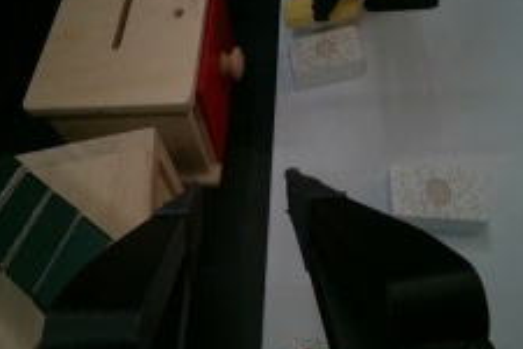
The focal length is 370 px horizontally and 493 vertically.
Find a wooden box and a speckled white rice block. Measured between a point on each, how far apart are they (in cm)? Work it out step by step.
Wooden box: at (138, 38), depth ~ 30.0 cm
Speckled white rice block: at (335, 54), depth ~ 35.6 cm
Offset in the image plane ~ 17.8 cm
Depth offset = 35.6 - 30.0 = 5.6 cm
Straight-line distance = sqrt(offset in the image plane**2 + depth offset**2) = sqrt(17.8**2 + 5.6**2) = 18.7 cm
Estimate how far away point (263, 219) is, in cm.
32.9
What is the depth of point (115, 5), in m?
0.322
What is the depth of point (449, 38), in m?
0.365
